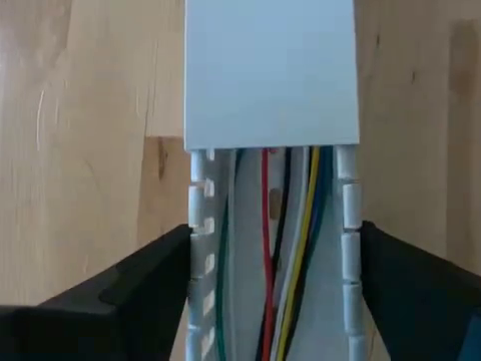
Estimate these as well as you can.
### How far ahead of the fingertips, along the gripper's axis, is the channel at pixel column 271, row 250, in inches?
0.3 inches

